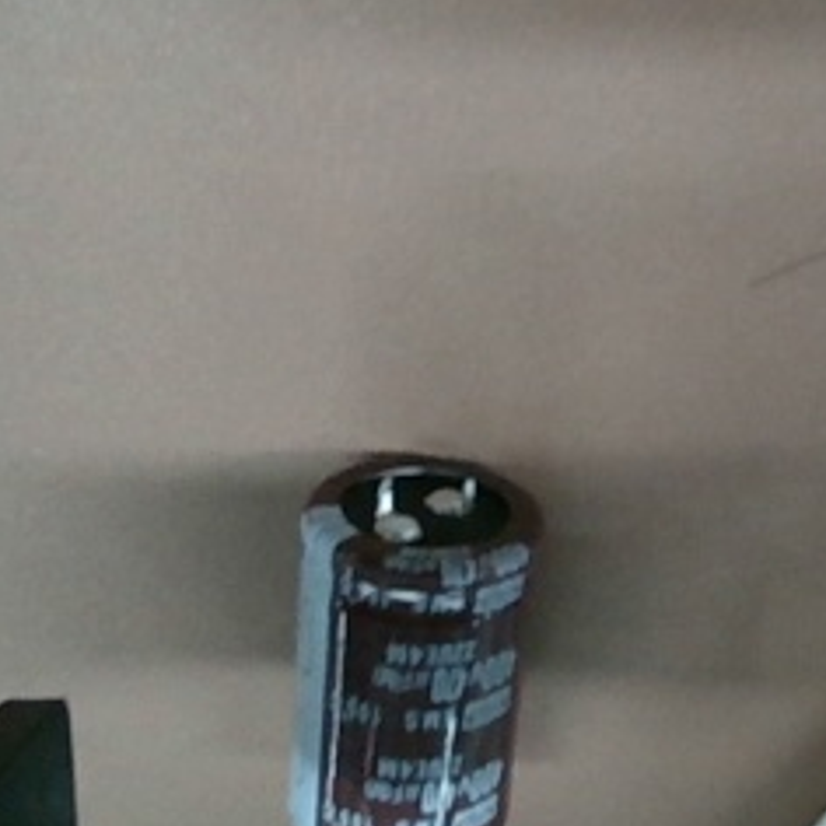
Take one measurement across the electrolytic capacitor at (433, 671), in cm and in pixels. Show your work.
Actual size ≈ 2.8 cm
Edges: (295, 662), (519, 678)
Apparent size = sqrt((519 - 295)^2 + (678 - 662)^2) = 225 px
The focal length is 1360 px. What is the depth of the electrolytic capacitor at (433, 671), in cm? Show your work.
Distance from the camera = focal length * actual size / apparent size = 1360 * 2.8 / 225 = 16.9 cm
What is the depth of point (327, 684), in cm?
16.7
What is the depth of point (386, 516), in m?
0.171
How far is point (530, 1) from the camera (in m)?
0.167
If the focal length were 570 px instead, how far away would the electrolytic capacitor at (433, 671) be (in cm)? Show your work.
Distance from the camera = focal length * actual size / apparent size = 570 * 2.8 / 225 = 7.1 cm
